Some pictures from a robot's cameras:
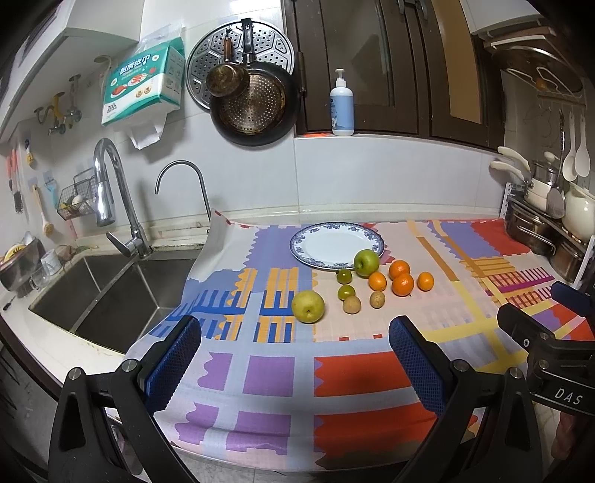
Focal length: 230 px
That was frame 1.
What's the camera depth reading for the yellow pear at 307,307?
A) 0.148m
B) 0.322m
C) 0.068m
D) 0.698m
B) 0.322m

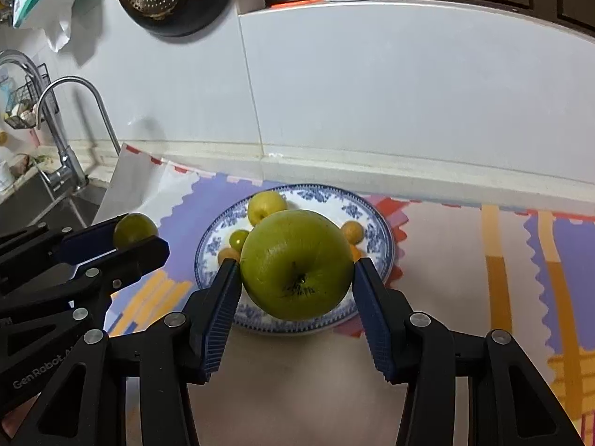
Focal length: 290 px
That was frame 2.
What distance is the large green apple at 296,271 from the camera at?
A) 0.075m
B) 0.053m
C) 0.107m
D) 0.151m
C) 0.107m

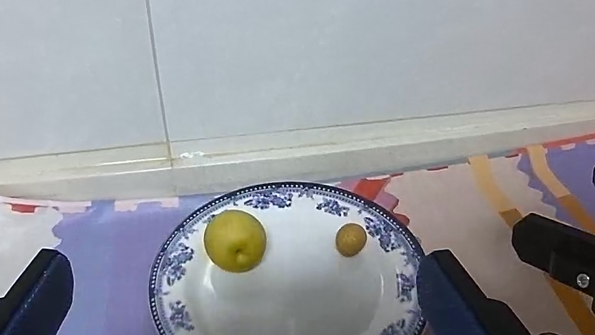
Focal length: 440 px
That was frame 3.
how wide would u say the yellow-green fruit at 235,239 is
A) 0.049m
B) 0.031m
A) 0.049m

